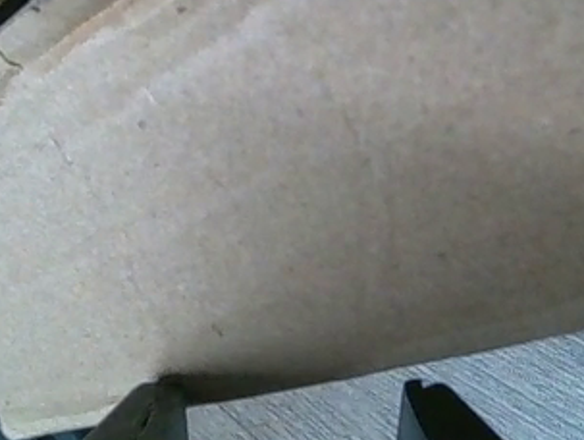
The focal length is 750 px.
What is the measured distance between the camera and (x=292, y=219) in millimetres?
83

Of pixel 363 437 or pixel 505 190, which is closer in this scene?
pixel 505 190

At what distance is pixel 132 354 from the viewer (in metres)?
0.102

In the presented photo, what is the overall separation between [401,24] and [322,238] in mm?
24

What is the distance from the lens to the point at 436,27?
0.071 m

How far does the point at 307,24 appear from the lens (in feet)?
0.242

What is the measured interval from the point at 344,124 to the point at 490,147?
0.015m

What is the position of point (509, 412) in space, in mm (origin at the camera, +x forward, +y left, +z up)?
(148, -42, -37)

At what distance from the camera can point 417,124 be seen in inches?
2.95

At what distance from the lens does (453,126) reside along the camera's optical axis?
2.92 inches

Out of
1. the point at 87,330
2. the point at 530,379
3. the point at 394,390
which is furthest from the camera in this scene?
the point at 394,390

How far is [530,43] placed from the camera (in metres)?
0.069

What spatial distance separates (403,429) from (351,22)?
0.048 meters

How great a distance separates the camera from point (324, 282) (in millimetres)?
83

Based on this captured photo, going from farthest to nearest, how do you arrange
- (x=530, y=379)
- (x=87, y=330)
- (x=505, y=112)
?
(x=530, y=379) → (x=87, y=330) → (x=505, y=112)

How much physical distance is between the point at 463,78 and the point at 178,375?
5.4 cm

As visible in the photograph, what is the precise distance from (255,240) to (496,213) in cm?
2.7

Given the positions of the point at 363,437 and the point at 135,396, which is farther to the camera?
the point at 363,437

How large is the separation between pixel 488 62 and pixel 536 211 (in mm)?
15

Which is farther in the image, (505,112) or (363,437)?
(363,437)

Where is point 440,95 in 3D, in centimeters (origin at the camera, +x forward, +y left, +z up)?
(7.3, -1.5, 1.2)

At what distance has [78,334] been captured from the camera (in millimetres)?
106

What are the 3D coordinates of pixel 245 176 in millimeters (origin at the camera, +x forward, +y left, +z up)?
(84, 5, 5)
